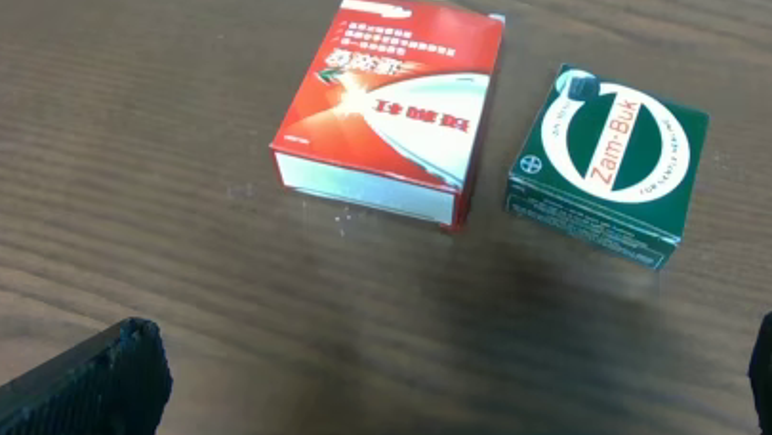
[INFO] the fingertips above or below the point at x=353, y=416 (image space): above
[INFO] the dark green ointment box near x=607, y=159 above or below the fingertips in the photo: above
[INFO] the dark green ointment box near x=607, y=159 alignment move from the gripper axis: right: 60 millimetres, down: 37 millimetres
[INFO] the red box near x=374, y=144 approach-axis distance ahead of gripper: 127 millimetres
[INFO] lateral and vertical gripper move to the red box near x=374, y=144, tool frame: left: 25 millimetres, down: 31 millimetres
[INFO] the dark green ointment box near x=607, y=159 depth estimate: 227 millimetres
